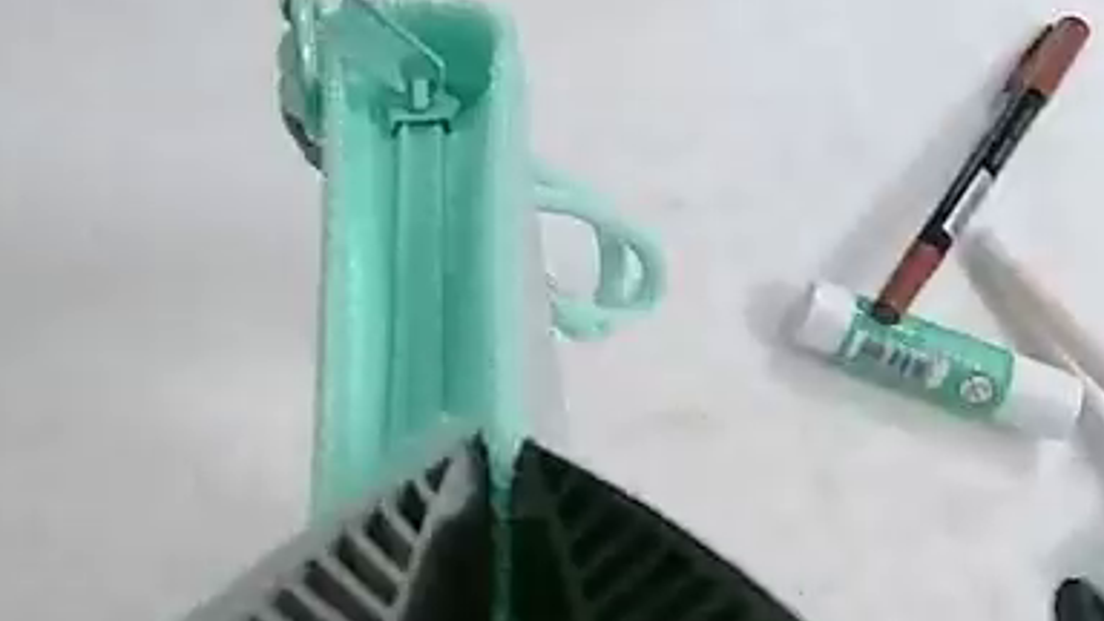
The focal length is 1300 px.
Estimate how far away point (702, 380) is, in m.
0.380
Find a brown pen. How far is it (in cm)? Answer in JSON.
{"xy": [1050, 53], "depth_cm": 44.8}
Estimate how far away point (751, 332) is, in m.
0.390
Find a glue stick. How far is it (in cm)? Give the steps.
Pixel: (976, 378)
Edge pixels: (802, 316), (1078, 416)
Apparent size = sqrt((1078 - 802)^2 + (416 - 316)^2) = 294 px
Real size: about 8.6 cm
Depth = focal length * real size / apparent size = 1300 * 8.6 / 294 = 38.0 cm
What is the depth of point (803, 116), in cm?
42.9
